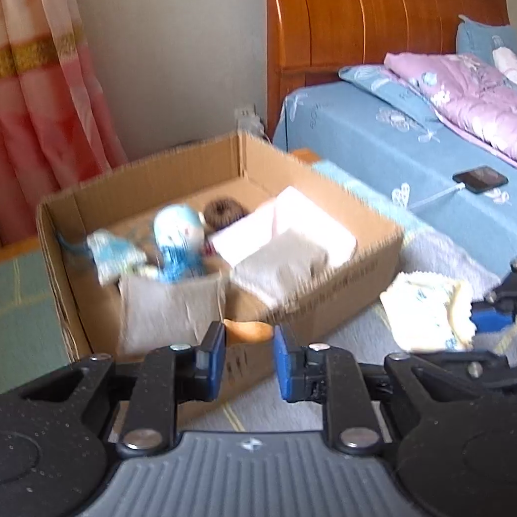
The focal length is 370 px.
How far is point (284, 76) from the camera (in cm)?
110.8
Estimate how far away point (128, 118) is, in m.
1.108
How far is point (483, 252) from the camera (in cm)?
64.1
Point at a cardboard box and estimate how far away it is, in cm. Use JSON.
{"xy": [240, 166], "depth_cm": 45.3}
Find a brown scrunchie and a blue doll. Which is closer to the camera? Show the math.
Brown scrunchie: pixel (220, 213), depth ≈ 37.4 cm
Blue doll: pixel (179, 233), depth ≈ 31.2 cm
Compare the depths: 31.2 < 37.4
Closer: blue doll
